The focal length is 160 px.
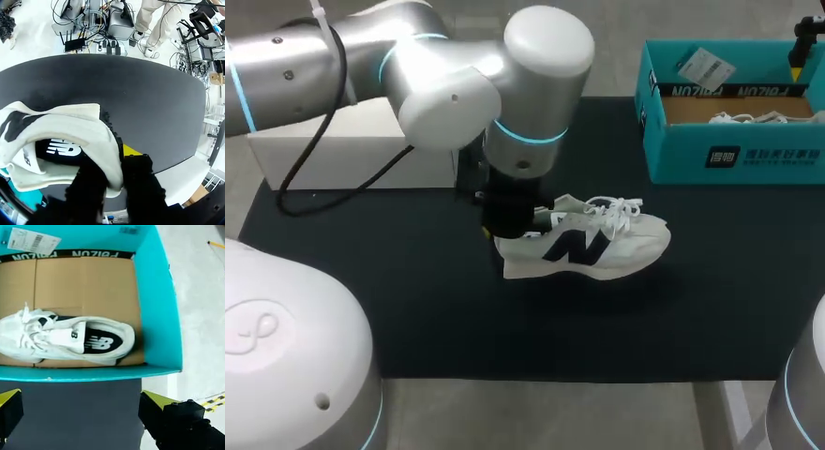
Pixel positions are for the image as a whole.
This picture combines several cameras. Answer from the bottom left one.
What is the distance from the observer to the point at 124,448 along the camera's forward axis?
359mm

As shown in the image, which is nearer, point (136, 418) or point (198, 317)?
point (136, 418)

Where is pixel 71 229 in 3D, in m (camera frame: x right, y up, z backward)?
(-0.072, 0.217, -0.269)

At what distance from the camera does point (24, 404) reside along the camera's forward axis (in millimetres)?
320

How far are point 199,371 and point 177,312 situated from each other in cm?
132.0

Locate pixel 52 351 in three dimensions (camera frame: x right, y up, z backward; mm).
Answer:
(-96, -23, -251)

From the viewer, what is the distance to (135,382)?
38.1cm

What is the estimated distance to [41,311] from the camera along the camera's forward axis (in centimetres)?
30.7

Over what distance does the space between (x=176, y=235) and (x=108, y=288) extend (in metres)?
1.634

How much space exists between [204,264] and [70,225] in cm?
175.6

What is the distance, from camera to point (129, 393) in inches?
14.77

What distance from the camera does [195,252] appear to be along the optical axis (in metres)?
1.477

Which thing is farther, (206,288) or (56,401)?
(206,288)

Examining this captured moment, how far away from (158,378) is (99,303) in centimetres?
101.6

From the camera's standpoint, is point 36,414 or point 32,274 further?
point 32,274

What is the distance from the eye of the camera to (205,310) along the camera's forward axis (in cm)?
139.8

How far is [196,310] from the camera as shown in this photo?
1.373 meters
